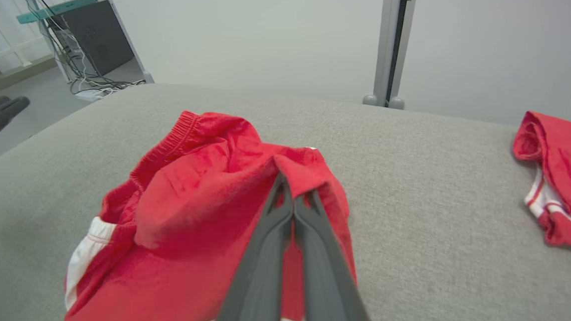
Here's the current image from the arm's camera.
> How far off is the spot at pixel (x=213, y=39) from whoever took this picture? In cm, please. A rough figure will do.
81
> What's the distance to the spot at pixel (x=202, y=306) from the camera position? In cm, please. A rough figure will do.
17
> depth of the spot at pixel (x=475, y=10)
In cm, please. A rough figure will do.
46
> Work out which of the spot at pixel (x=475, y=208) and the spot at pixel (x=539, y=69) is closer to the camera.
spot at pixel (x=475, y=208)
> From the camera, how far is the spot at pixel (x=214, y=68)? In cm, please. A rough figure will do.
89
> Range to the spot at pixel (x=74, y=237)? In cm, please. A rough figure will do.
26
